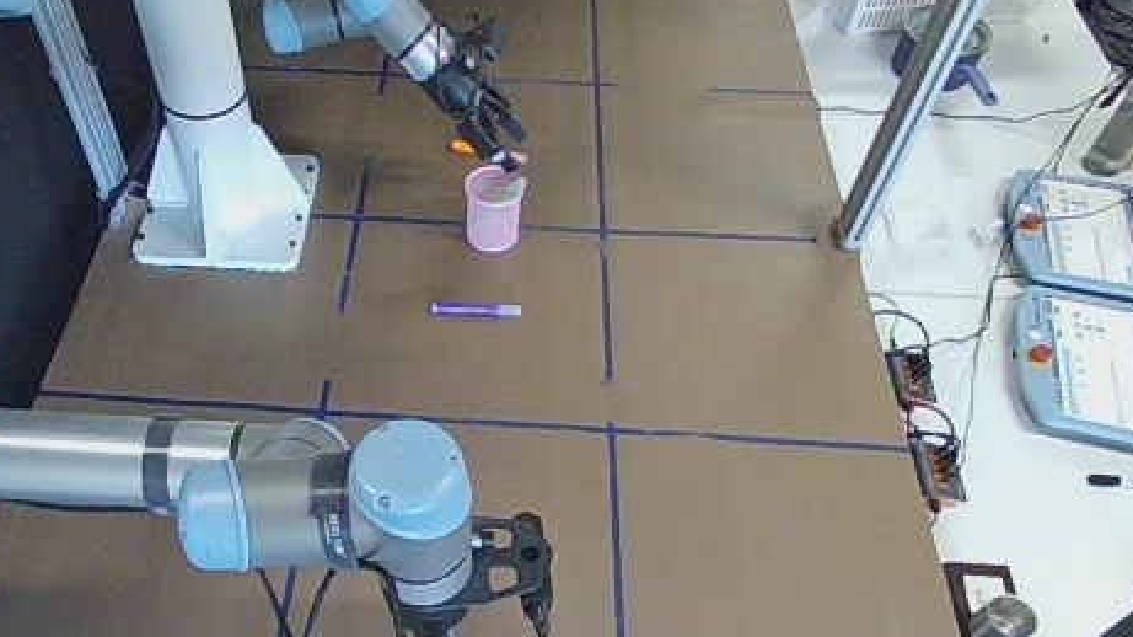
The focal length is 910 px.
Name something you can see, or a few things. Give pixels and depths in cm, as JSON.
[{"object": "small steel cup", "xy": [1001, 623], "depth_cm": 108.4}, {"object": "purple highlighter pen", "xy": [441, 306], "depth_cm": 136.0}, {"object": "blue pot with handle", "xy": [967, 70], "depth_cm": 176.5}]
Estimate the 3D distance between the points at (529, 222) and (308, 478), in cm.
98.2
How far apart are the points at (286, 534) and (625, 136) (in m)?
1.26
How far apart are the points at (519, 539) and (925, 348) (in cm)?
98.3
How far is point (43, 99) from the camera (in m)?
1.39
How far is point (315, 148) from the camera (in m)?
1.58
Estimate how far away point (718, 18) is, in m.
1.83
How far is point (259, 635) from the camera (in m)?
1.06
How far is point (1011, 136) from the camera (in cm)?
177.8
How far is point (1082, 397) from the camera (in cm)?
137.0
